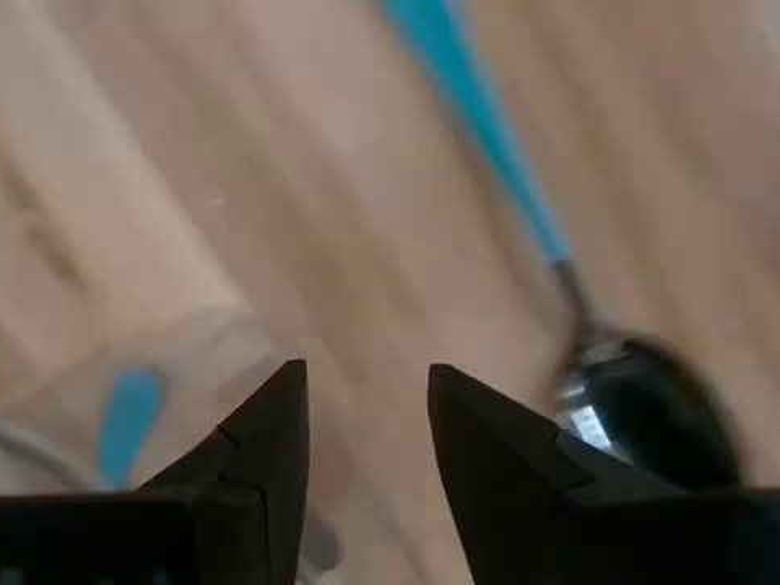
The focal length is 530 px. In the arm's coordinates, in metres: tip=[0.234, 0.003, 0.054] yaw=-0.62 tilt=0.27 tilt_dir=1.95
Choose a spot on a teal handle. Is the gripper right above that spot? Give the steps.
Teal handle: pixel (478, 116)
Spot straight below the gripper: (410, 307)
Error right in the picture ~ 0.018 m
Error up in the picture ~ 0.058 m
Picture right, in the arm's axes = (cos(yaw), sin(yaw)) = (cos(-0.62), sin(-0.62)) = (0.814, -0.581)
Picture up, in the arm's axes = (-sin(yaw), cos(yaw)) = (0.581, 0.814)
Move = error right * picture right + error up * picture up = 0.018 * (0.814, -0.581) + 0.058 * (0.581, 0.814) = (0.048, 0.037) m
Goal = tip + move = (0.234, 0.003) + (0.048, 0.037) = (0.282, 0.040) m
Length of the move = sqrt(0.048**2 + 0.037**2) = 0.061 m
Lined up (within 0.02 m)? 0.061 >= 0.02, so no
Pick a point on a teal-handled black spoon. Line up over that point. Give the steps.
Teal-handled black spoon: pixel (634, 398)
Spot straight below the gripper: (410, 307)
Error right in the picture ~ 0.068 m
Error up in the picture ~ -0.025 m
Picture right, in the arm's axes = (cos(yaw), sin(yaw)) = (cos(-0.62), sin(-0.62)) = (0.814, -0.581)
Picture up, in the arm's axes = (-sin(yaw), cos(yaw)) = (0.581, 0.814)
Move = error right * picture right + error up * picture up = 0.068 * (0.814, -0.581) + (-0.025) * (0.581, 0.814) = (0.041, -0.060) m
Goal = tip + move = (0.234, 0.003) + (0.041, -0.060) = (0.275, -0.057) m
Length of the move = sqrt(0.041**2 + (-0.060)**2) = 0.073 m
Lined up before moving (within 0.02 m)? 0.073 >= 0.02, so no
